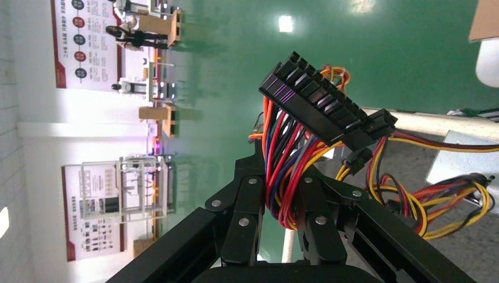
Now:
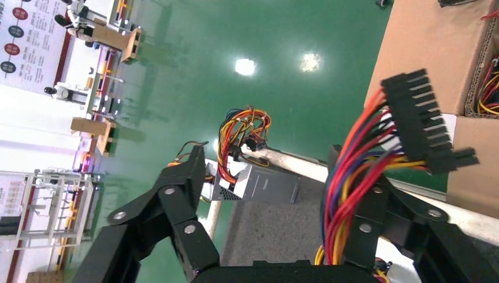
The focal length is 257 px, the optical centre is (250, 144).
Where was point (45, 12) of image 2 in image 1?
[97, 15]
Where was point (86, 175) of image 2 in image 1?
[160, 157]
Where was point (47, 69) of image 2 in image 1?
[109, 68]
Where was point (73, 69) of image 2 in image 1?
[129, 63]
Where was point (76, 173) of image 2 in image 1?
[151, 156]
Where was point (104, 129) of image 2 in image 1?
[166, 113]
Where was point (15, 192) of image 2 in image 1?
[109, 178]
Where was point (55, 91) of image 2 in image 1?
[120, 86]
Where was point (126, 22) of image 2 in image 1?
[165, 5]
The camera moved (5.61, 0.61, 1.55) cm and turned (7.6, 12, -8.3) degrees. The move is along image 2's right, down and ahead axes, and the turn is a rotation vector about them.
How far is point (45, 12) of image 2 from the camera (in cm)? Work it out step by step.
Match in image 1: (97, 15)
Lens distortion: small
Corrected for the turn = (97, 15) rotated by (-7.6, -12, 8.3) degrees = (48, 14)
Disparity in x = 48 − 45 = 3 px, too small to triangulate
Depth by eye ≈ 571.6 cm
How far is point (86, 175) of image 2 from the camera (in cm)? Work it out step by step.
Match in image 1: (160, 157)
Lens distortion: small
Corrected for the turn = (160, 157) rotated by (-7.6, -12, 8.3) degrees = (88, 176)
Disparity in x = 88 − 86 = 2 px, too small to triangulate
Depth by eye ≈ 631.9 cm
